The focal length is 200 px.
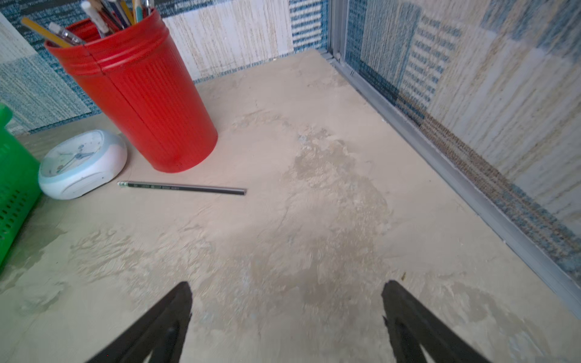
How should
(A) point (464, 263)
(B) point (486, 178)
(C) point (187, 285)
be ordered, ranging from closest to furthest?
(C) point (187, 285) → (A) point (464, 263) → (B) point (486, 178)

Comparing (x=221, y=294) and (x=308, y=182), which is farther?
(x=308, y=182)

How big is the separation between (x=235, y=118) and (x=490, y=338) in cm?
37.7

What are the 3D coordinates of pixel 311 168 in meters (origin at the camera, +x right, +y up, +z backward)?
(0.032, 0.014, -0.268)

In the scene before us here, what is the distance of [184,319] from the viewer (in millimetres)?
89

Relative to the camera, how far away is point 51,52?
181 mm

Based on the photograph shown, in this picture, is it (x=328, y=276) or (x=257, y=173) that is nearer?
(x=328, y=276)

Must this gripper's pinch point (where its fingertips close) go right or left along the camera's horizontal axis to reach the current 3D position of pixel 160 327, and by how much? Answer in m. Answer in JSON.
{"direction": "left", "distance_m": 0.046}

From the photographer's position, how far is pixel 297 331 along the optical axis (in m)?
0.169

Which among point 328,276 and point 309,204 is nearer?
point 328,276

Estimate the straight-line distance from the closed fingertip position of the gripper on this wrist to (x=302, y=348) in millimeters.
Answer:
101

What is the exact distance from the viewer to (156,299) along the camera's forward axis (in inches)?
7.72

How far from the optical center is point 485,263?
183 millimetres

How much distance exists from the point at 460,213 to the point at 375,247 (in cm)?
10.3

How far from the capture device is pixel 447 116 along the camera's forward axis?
0.850 ft

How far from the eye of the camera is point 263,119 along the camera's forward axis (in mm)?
340

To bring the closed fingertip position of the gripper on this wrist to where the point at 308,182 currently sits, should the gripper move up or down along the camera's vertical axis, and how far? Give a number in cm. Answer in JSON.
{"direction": "up", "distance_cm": 4.7}

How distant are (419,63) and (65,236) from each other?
0.500 meters

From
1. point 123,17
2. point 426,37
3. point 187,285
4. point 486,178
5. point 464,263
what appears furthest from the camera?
point 426,37

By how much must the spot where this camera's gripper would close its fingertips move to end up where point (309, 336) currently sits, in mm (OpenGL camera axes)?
(18, -68, -71)

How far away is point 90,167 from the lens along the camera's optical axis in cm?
27.0

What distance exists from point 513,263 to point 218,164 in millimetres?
333

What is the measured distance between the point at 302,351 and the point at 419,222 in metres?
0.159

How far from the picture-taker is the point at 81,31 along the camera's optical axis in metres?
0.219

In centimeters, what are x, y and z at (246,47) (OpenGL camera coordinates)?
(-8.7, 26.6, -44.0)

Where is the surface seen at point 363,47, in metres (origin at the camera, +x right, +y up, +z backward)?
(0.143, 0.230, -0.380)

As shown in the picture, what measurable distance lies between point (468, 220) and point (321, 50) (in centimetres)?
43.6
